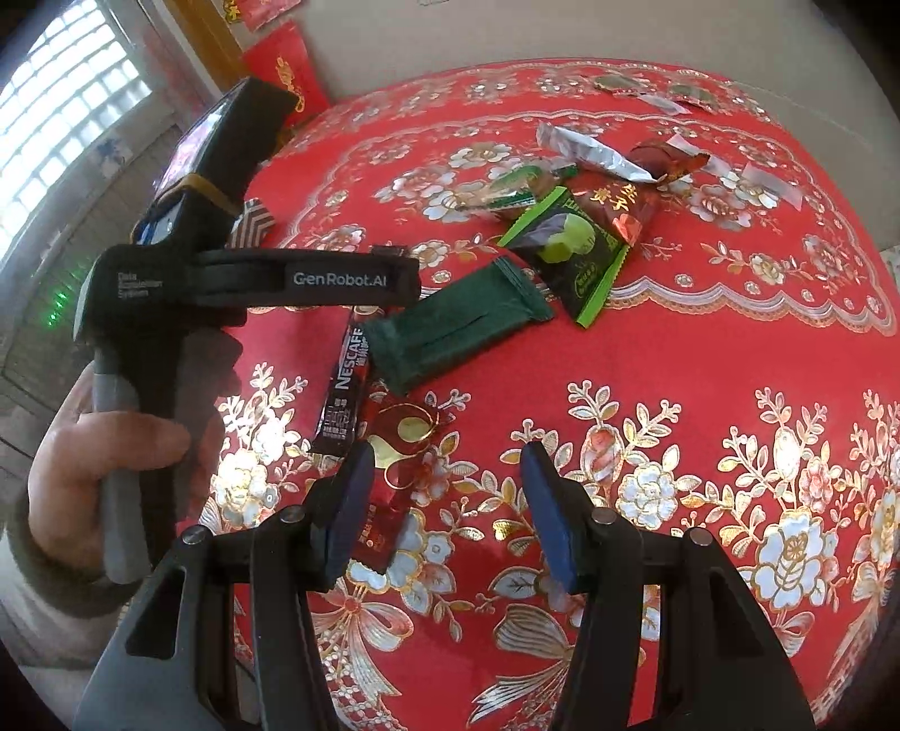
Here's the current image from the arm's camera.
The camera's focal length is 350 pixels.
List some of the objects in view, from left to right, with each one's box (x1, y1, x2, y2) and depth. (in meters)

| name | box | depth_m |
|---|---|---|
| red brown snack packet | [352, 392, 442, 574] | 0.169 |
| dark green snack packet | [361, 256, 554, 395] | 0.182 |
| green transparent snack packet | [458, 158, 578, 213] | 0.178 |
| black green candy packet | [499, 186, 629, 328] | 0.156 |
| silver foil wrapper | [536, 122, 662, 183] | 0.164 |
| red brown snack packet | [566, 172, 659, 246] | 0.166 |
| red brown snack packet | [625, 139, 709, 184] | 0.163 |

